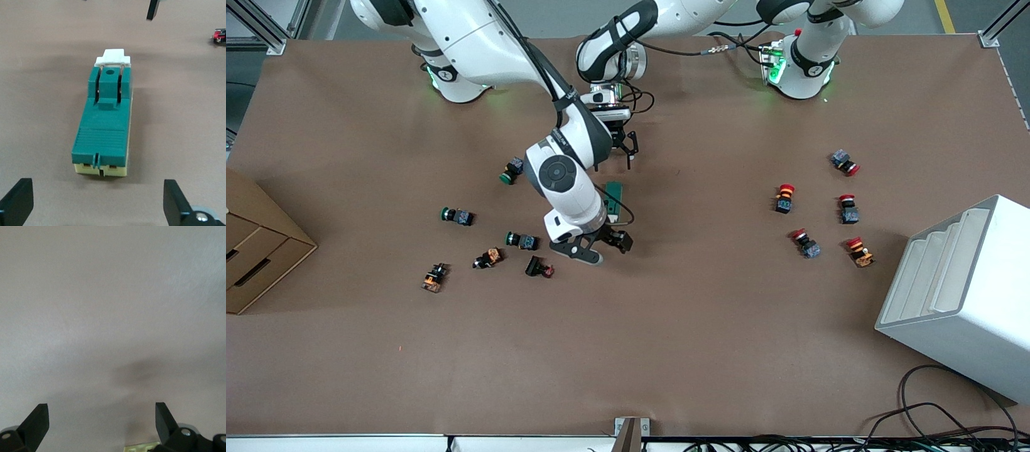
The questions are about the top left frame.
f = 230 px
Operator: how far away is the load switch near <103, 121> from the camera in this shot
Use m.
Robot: 0.198 m.
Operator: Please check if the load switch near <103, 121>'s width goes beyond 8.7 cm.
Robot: No.
